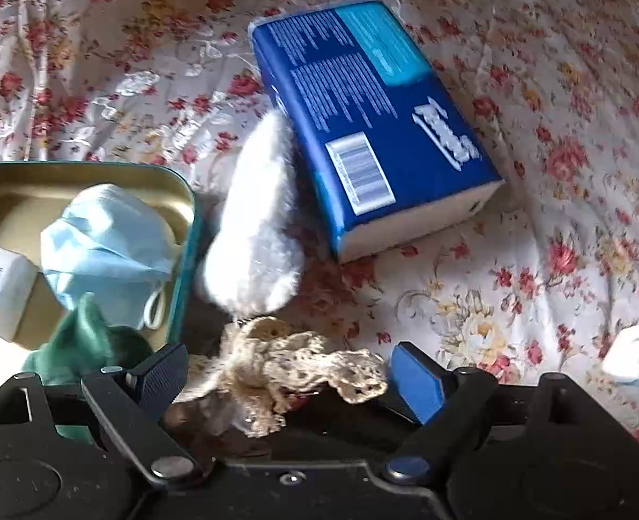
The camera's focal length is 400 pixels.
Prompt: So how far away from us is the point at column 504, row 60 in this picture? Report lengths in millimeters. Just the number.
Response: 306

Prompt: Determine whether the point at column 402, row 7 or the point at column 429, row 133 is closer to the camera.
Response: point at column 429, row 133

Prompt: Is the point at column 479, row 378 nearer the camera than the point at column 354, row 266, or is it the reverse?
Response: point at column 479, row 378

Prompt: Please verify whether the lens is less than 200 millimeters from the point at column 209, row 2. (yes/no)
Response: no

